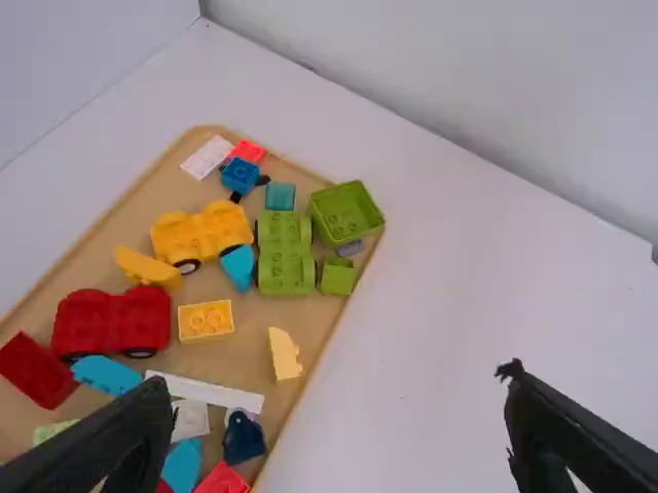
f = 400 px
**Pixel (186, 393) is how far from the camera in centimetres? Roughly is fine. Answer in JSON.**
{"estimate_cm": 32}

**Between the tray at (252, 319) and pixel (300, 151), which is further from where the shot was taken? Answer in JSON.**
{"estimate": "pixel (300, 151)"}

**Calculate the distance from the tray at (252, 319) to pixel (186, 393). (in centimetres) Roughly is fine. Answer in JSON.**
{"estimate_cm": 10}

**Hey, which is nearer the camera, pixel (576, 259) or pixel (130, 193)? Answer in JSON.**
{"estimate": "pixel (130, 193)"}

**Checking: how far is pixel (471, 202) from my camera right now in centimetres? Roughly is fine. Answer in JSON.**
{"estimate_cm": 52}

